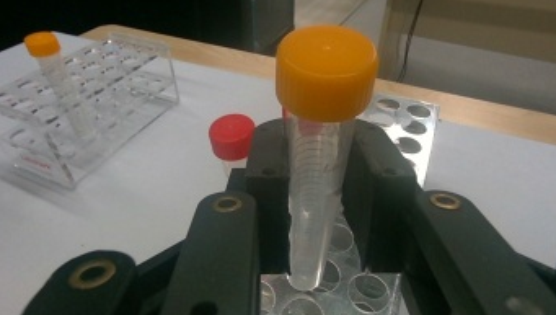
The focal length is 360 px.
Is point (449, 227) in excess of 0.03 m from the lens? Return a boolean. True
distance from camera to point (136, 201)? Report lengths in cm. Looks like 30.5 cm.
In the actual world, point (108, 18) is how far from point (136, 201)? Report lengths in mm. About 984 mm apart.
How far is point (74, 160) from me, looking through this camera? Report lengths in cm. It's 31.0 cm away.
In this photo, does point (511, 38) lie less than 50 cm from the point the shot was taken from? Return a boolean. False
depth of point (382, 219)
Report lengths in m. Approximately 0.079 m.
